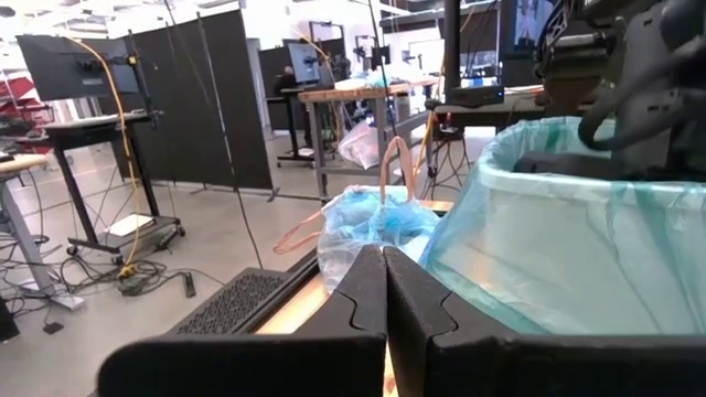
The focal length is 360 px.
- From this vantage point, how far off is the spot at pixel [152, 49] (m)? Return JSON.
- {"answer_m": 3.51}
- How far are the spot at pixel [167, 225] and the spot at pixel [566, 20] from each other (m)? Return JSON.
- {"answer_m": 3.01}
- How far does the camera sit from the spot at pixel [205, 244] (m)? Return JSON.
- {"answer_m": 2.71}
- Is the gap between the camera and the spot at pixel [153, 122] smaller than 1m? Return JSON.
- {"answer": false}
- camera to the spot at pixel [566, 20] distance pls
Report lengths in m. Return JSON.
- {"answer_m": 0.44}
- Along the viewing direction, how far away is the spot at pixel [470, 114] (m)? Return JSON.
- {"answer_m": 1.07}
- How far off is the spot at pixel [167, 225] from whoever took this picture (m)? Return JSON.
- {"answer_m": 2.84}
